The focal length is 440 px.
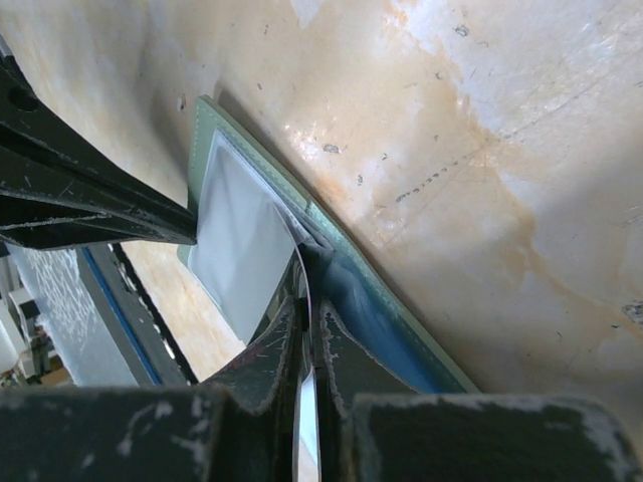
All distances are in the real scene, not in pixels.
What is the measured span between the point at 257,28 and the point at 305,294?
8.5cm

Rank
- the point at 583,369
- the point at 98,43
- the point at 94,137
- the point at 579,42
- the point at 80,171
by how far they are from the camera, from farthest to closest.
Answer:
the point at 94,137 → the point at 98,43 → the point at 80,171 → the point at 583,369 → the point at 579,42

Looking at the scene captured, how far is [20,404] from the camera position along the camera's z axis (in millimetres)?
33

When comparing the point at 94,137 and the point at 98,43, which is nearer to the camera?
the point at 98,43

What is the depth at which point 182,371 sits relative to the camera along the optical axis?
0.31 m

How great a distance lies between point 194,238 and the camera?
7.71 inches

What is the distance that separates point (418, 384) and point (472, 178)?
0.06 m

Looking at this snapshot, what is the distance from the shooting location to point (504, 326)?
10.7 cm

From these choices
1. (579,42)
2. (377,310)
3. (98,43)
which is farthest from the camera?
(98,43)

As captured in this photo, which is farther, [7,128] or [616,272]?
[7,128]

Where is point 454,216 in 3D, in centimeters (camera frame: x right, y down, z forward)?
(3.3, -0.6, 10.6)

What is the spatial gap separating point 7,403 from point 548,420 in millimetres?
41

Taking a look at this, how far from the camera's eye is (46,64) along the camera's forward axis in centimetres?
28.5

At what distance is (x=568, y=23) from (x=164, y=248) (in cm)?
22.4

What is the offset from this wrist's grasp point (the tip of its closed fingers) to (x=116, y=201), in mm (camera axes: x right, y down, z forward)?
(-76, -37, 19)

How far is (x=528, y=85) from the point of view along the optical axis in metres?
0.08

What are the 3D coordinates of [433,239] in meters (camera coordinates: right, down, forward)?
(0.029, 0.000, 0.113)

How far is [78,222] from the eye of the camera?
18.7 cm

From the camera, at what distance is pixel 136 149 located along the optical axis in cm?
22.9

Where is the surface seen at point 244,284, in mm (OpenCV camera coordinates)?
(-32, 18, 183)

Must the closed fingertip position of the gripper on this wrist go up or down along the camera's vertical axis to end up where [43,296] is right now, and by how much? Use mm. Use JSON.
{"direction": "down", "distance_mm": 61}

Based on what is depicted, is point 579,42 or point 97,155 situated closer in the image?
point 579,42

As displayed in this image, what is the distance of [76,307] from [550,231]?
0.51 meters

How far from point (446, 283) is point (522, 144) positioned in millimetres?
42

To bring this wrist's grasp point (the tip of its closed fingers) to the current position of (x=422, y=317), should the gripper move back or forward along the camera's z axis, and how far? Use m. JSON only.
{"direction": "back", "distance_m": 0.023}

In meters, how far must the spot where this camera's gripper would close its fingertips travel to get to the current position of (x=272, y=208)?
0.04

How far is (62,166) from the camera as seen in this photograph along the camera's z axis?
0.16m
